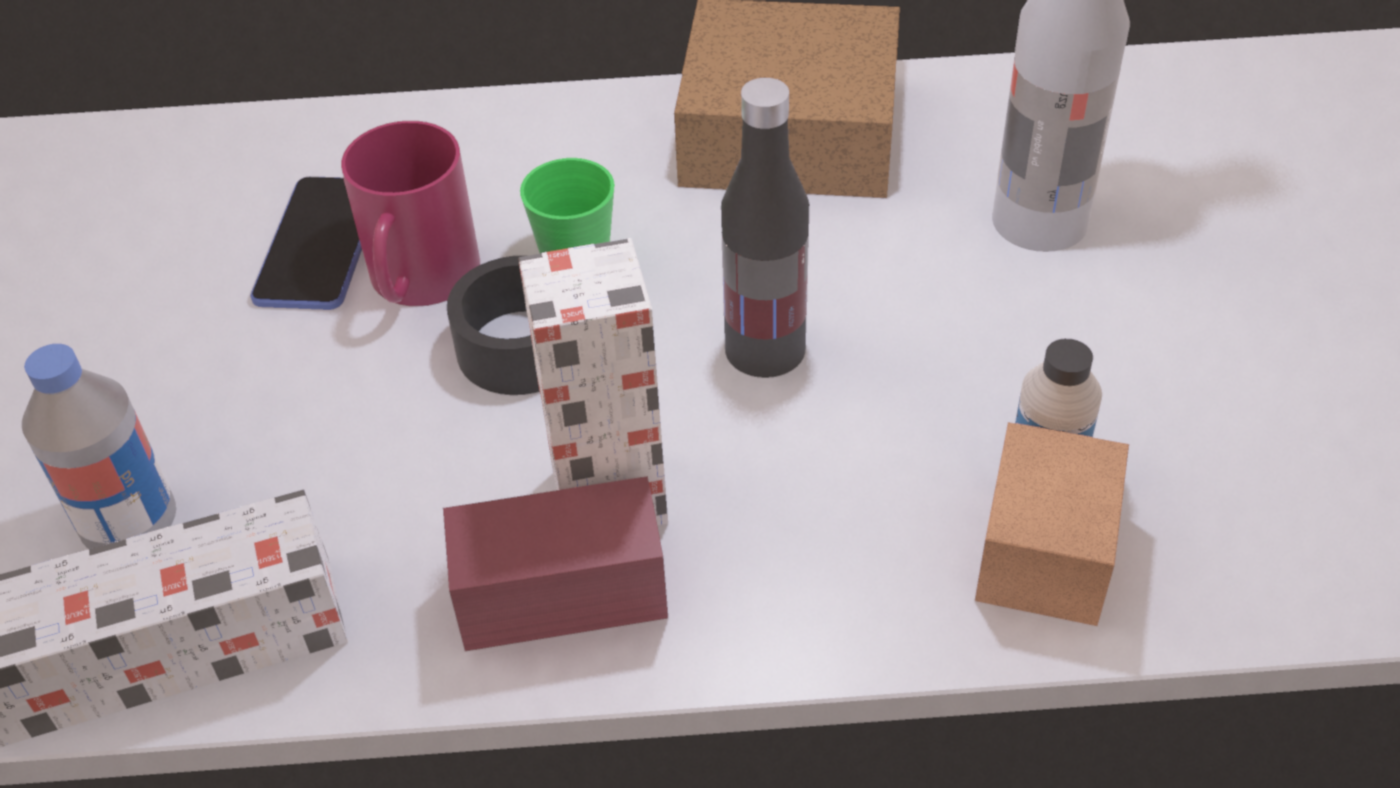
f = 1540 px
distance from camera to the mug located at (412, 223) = 1.117 meters.
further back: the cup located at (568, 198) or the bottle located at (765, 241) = The cup.
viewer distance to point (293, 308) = 1.178 meters.
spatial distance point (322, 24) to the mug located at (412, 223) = 1.852 meters.
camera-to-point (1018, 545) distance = 0.926 meters.
